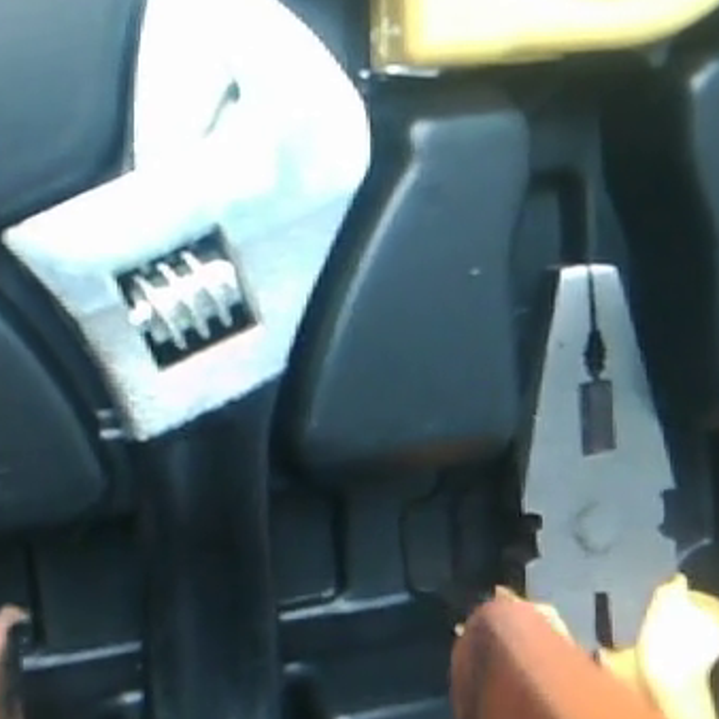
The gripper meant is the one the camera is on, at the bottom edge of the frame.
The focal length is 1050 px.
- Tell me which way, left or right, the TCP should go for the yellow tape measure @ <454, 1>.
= right
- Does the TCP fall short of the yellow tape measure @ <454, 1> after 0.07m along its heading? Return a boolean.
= False
